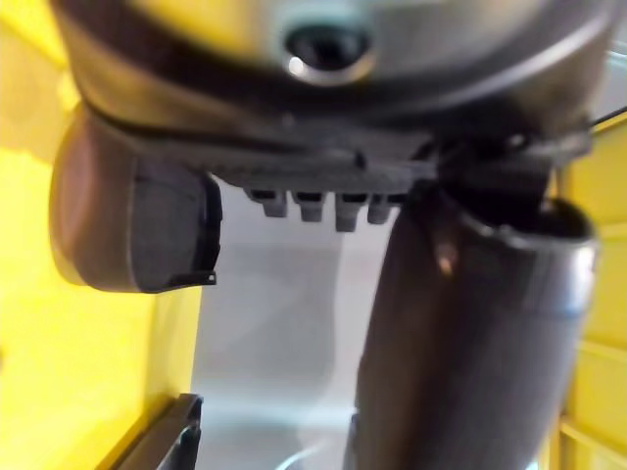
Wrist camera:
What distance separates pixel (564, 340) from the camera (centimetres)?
4.5 centimetres
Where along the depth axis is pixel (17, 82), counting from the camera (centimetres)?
13.5 centimetres
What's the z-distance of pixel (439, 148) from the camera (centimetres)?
5.2 centimetres
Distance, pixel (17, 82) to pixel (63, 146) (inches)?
1.4 inches
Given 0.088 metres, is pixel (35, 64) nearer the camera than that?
No
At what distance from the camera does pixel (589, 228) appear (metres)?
0.046 metres
